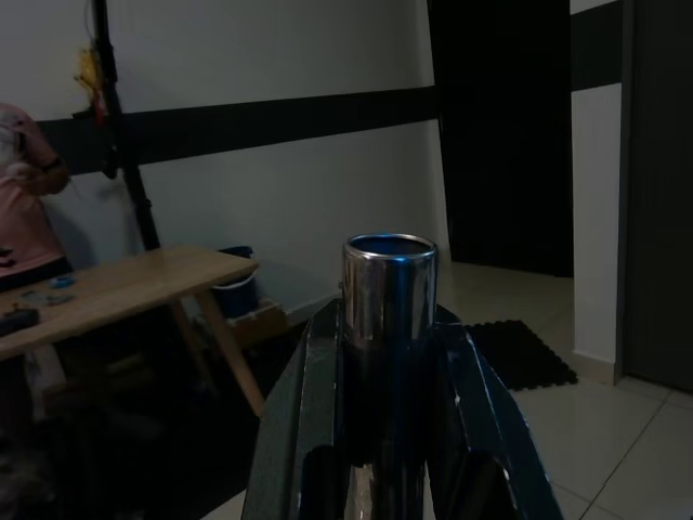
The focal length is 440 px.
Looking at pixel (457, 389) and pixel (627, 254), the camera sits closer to pixel (457, 389).
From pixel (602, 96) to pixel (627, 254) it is 43.7 centimeters.
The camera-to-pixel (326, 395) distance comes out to 6.7 centimeters.
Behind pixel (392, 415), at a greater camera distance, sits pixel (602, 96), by 103.0 centimeters.
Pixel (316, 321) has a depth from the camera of 8.8 centimeters.
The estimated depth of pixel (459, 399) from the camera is 6.9 centimeters.
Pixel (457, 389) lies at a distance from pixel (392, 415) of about 1.6 centimeters.
